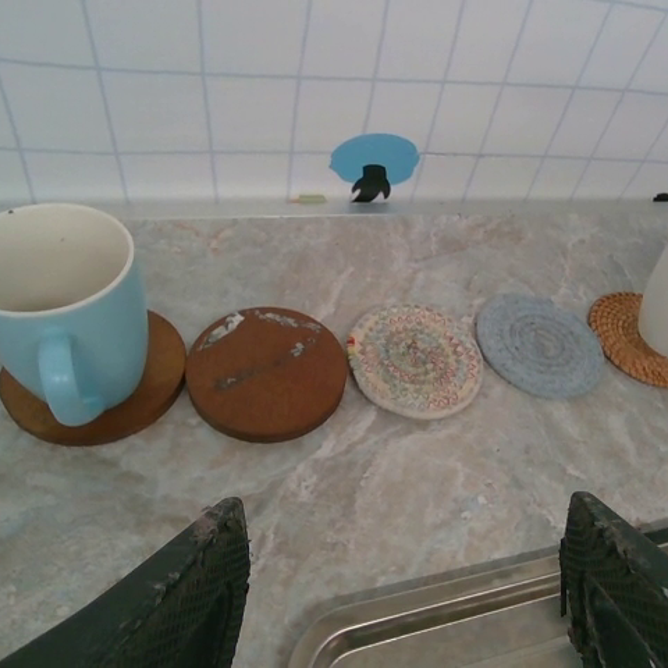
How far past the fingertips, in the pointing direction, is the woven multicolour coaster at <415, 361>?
28.6 cm

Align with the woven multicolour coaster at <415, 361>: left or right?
right

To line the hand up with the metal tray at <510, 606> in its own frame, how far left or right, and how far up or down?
6.3 cm to the right, 20.8 cm down

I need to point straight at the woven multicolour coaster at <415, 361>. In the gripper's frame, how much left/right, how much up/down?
1.1 cm to the right, 13.2 cm down

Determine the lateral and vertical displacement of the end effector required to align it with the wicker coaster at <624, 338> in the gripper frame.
19.3 cm to the right, 14.5 cm down

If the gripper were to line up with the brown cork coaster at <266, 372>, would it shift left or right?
left

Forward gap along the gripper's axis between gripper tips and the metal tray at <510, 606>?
13.6 cm

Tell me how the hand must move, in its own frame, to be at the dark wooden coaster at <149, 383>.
16.3 cm to the left, 11.5 cm down, 22.7 cm forward

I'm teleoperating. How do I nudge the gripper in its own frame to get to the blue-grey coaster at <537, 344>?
11.2 cm to the right, 13.8 cm down, 32.4 cm forward

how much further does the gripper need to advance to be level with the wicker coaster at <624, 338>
34.7 cm

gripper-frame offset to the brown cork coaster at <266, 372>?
9.2 cm to the left, 12.0 cm down, 25.0 cm forward

